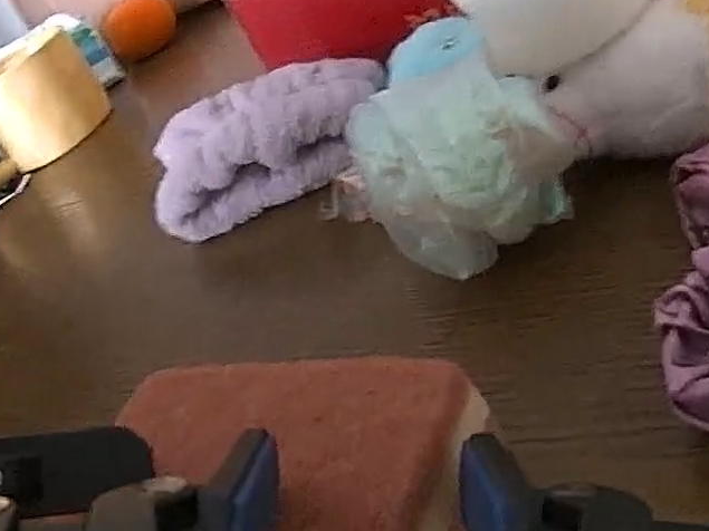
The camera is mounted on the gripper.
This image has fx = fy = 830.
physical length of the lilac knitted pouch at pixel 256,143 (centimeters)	10.5
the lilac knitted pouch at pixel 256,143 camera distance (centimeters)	32.9
